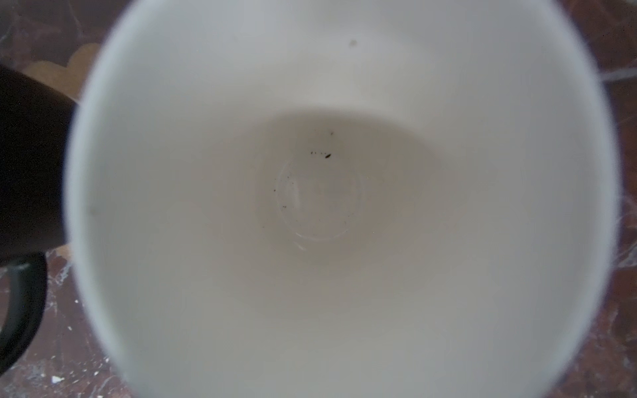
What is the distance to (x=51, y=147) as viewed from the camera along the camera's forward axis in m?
0.084

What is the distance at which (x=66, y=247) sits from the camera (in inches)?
5.94

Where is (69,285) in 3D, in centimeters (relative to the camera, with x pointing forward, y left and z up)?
(15.3, 16.3, -5.4)

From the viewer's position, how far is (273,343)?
5.4cm

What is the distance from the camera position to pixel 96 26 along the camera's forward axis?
0.144 m

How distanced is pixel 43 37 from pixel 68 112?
0.104m

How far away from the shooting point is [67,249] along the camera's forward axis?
151mm

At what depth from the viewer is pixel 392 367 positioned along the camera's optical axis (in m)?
0.050

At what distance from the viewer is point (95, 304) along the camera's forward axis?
36 mm

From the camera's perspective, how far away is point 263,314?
2.40 inches

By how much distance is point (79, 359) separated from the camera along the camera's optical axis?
0.156 meters

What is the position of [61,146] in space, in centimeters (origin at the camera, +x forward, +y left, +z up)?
(8.8, 9.7, 2.0)

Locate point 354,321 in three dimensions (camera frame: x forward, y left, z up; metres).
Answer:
(0.064, -0.013, -0.032)

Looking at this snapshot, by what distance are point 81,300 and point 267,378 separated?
0.606ft
